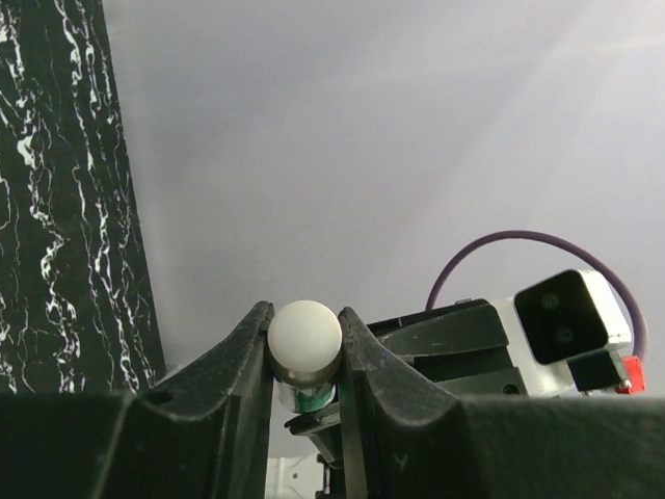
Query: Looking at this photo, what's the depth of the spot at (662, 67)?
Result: 66.7 cm
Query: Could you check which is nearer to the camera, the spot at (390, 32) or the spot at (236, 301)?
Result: the spot at (390, 32)
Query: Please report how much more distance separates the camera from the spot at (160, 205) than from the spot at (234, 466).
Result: 76.4 cm
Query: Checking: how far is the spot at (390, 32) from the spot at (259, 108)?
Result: 24.9 cm
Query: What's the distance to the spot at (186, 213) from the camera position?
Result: 82.9 cm
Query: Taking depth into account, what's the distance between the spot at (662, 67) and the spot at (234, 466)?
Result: 83.0 cm
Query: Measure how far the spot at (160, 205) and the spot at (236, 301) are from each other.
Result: 23.2 cm
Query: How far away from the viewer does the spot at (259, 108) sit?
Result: 77.8 cm
